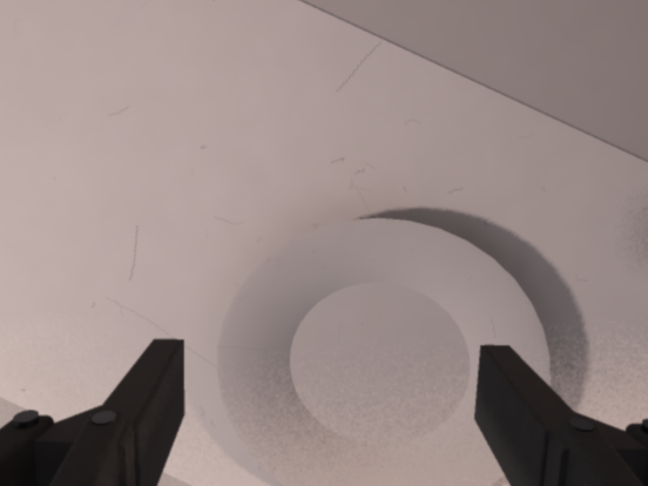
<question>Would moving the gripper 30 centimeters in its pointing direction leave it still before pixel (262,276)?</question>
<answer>No.</answer>
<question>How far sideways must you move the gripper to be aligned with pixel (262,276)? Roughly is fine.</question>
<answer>Left: 3 centimeters.</answer>
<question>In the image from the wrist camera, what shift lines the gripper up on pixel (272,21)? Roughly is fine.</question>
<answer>Left: 2 centimeters; up: 11 centimeters.</answer>
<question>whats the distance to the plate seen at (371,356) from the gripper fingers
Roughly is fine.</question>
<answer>About 12 centimeters.</answer>
